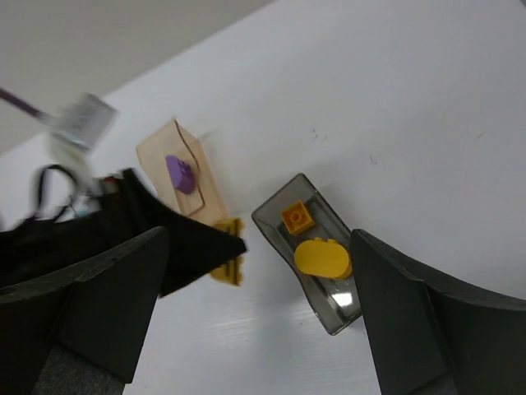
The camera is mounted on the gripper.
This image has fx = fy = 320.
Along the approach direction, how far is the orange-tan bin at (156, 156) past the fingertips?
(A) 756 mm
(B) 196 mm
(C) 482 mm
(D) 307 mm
D
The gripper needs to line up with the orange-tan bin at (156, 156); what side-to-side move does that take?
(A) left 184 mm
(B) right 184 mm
A
